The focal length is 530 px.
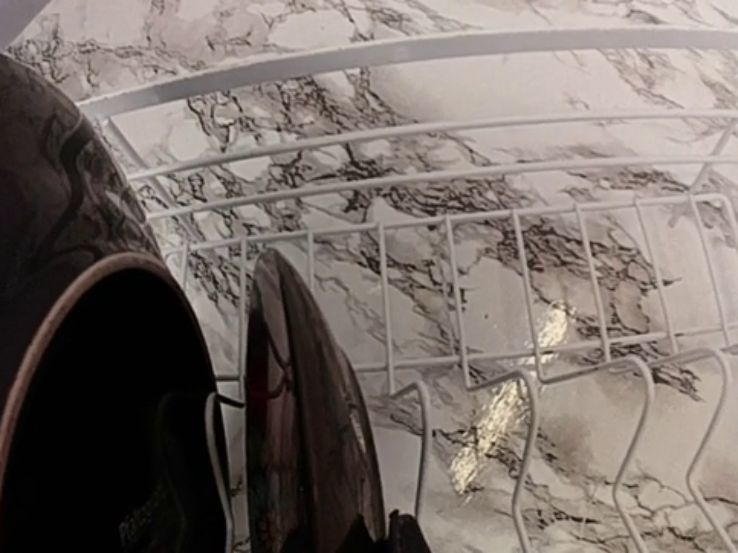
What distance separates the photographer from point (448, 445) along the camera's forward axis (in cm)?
21.6

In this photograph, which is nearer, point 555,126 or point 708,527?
point 708,527

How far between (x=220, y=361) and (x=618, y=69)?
10.62 inches

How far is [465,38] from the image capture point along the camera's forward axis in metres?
0.141

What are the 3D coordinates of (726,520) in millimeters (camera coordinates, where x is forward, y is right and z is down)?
(188, 167, 111)

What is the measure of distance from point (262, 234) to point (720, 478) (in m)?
0.253

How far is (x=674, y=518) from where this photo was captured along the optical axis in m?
0.192

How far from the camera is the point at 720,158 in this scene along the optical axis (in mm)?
242

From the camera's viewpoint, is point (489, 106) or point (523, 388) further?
point (489, 106)

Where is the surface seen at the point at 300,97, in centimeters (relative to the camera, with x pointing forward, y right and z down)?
(28.4, -3.8, -10.1)

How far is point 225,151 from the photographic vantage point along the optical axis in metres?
0.278

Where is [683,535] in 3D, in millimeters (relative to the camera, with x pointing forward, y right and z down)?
(189, 144, 115)

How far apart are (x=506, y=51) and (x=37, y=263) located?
13.6 centimetres

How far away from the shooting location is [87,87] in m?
0.313

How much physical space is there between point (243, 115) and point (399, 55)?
16.2 centimetres

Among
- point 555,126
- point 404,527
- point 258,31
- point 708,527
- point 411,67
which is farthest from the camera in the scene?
point 258,31

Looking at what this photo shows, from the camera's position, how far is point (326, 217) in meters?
0.257

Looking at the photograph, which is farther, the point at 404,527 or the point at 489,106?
the point at 489,106

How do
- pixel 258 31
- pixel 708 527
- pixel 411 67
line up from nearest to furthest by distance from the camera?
pixel 708 527 < pixel 411 67 < pixel 258 31

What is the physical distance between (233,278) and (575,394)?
0.556 feet

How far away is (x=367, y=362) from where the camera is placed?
0.761 feet

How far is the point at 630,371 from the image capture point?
0.217 metres

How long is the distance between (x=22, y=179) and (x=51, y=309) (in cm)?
2.4
